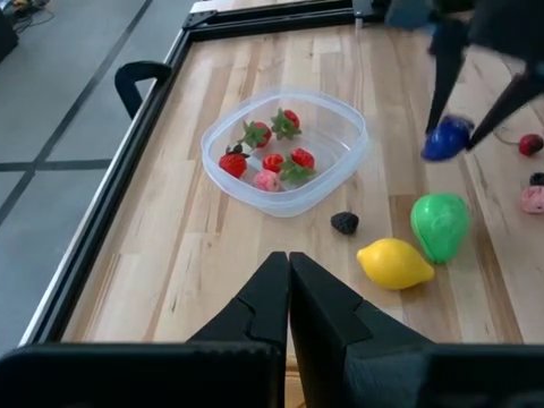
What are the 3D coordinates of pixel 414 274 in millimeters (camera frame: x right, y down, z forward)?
(123, 61, 320)

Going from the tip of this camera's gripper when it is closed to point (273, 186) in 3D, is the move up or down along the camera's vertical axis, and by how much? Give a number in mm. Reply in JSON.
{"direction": "up", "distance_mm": 41}

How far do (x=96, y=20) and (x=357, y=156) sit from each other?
12.910 feet

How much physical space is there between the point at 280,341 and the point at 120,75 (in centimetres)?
65.6

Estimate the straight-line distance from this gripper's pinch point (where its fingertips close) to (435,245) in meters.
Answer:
0.26

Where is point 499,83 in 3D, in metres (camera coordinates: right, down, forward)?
(0.309, -0.164, 0.507)

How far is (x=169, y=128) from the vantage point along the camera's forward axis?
21.84 inches

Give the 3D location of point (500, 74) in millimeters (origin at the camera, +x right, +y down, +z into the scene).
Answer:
(318, -181, 519)

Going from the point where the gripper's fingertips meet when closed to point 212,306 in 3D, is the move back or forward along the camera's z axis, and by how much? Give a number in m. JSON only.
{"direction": "forward", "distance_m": 0.245}

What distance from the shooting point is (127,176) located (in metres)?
0.49

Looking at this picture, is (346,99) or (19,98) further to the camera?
(19,98)

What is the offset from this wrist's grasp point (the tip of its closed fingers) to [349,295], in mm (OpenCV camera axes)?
(10, -1, -33)

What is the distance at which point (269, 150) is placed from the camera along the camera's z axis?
0.48 metres

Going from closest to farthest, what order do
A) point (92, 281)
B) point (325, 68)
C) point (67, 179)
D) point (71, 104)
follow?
1. point (92, 281)
2. point (325, 68)
3. point (67, 179)
4. point (71, 104)

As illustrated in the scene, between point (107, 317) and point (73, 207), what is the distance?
172.6cm

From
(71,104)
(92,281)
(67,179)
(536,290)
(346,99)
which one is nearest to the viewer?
(536,290)

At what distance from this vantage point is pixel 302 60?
0.62m

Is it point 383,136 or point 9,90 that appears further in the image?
point 9,90

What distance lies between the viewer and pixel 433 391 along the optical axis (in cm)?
3.7

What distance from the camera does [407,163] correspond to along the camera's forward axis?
43.6cm

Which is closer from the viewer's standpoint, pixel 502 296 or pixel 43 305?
pixel 502 296

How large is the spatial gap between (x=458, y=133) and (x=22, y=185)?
233.9 cm

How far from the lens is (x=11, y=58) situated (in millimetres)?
3230

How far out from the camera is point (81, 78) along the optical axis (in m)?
2.77

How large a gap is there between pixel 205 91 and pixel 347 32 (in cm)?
27.9

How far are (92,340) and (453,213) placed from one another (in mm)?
357

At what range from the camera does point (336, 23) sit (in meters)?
0.68
